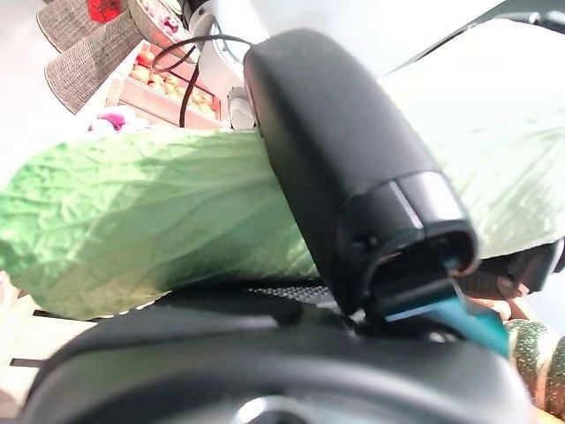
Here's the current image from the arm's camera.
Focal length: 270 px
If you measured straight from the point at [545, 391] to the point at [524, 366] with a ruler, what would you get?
Approximately 0.031 m

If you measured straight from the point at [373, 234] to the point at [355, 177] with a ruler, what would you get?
Approximately 0.012 m

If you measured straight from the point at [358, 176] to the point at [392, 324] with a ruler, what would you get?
Approximately 0.033 m

